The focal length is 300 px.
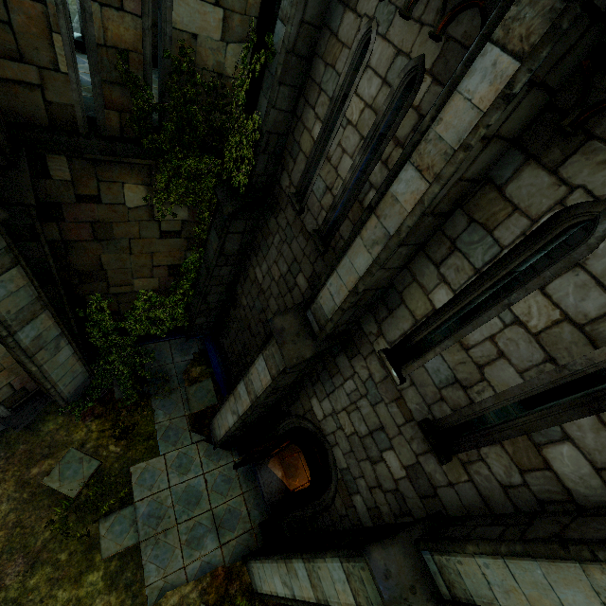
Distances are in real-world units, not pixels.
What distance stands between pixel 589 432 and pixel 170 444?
8391 millimetres

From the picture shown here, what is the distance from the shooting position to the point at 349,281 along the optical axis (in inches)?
148

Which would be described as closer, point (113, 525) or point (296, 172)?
point (296, 172)

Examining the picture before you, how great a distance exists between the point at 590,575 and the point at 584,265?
2122 millimetres

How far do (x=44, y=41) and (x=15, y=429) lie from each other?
7.79m

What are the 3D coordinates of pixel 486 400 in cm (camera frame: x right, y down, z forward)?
(179, 95, 296)

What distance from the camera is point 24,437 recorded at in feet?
23.6

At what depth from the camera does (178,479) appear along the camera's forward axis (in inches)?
298

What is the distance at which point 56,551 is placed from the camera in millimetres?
6285

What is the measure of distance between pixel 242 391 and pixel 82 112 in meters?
5.57

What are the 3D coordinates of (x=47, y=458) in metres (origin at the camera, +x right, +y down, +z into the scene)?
(-5.96, 3.64, 7.08)

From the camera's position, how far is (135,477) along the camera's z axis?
23.9 feet

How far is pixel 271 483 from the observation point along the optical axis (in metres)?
8.00

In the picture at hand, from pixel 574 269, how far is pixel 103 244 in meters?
7.76

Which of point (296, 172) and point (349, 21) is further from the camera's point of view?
point (296, 172)

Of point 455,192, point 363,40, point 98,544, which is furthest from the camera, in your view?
point 98,544

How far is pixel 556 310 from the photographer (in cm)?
240

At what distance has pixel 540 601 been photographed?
234 cm

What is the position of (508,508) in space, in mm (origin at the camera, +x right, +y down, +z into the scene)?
(1987, 1987, 2924)

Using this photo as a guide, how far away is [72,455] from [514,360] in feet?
29.4

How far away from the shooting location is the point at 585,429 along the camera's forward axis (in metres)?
2.34

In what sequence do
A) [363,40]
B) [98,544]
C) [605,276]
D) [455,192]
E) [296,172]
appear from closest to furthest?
[605,276], [455,192], [363,40], [296,172], [98,544]
